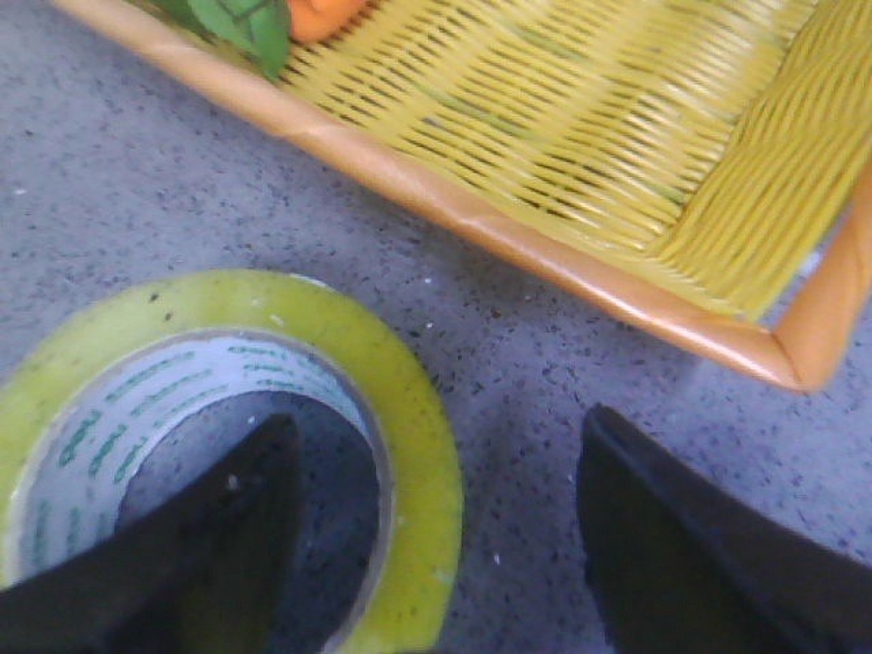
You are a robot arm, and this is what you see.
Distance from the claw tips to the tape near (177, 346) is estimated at 0.071 metres.
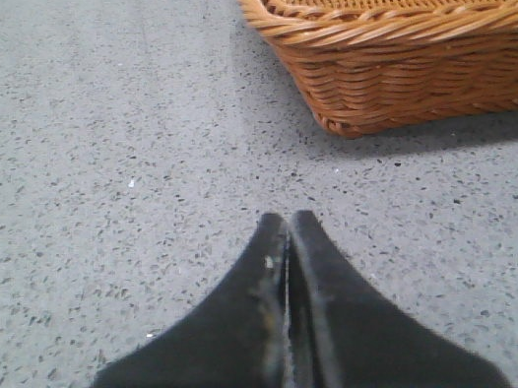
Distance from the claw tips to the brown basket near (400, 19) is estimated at 0.096 metres.
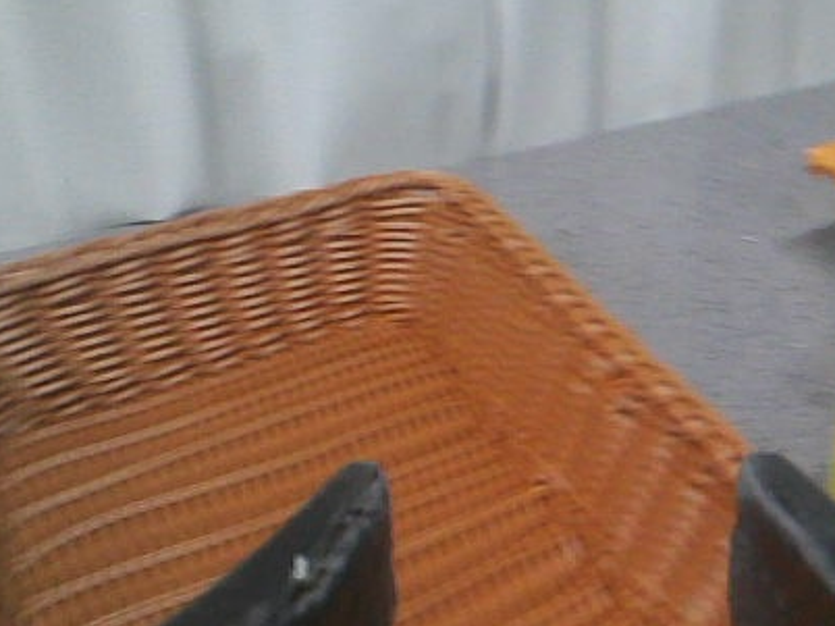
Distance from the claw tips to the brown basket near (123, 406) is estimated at 0.343 metres.
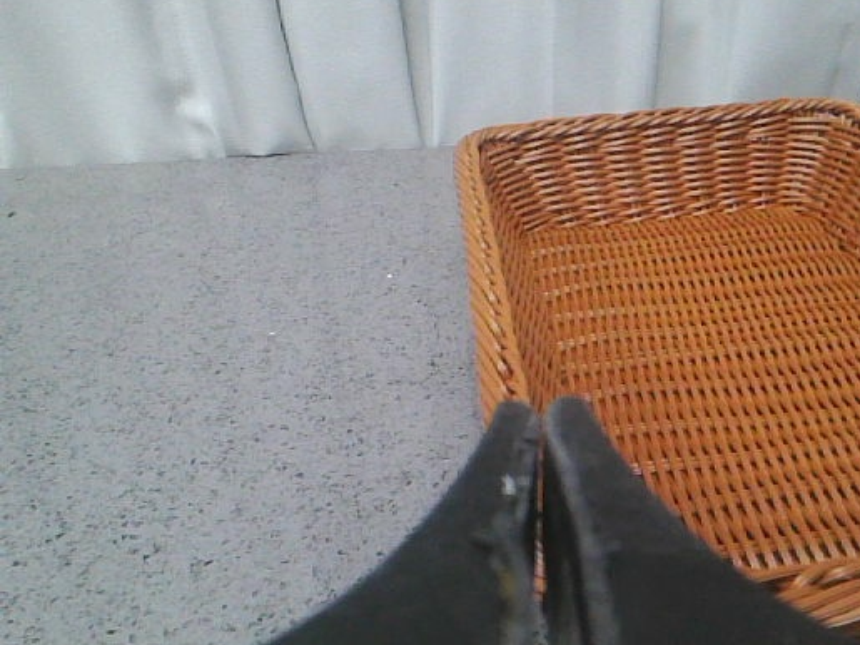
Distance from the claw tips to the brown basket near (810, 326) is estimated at 0.292 metres.
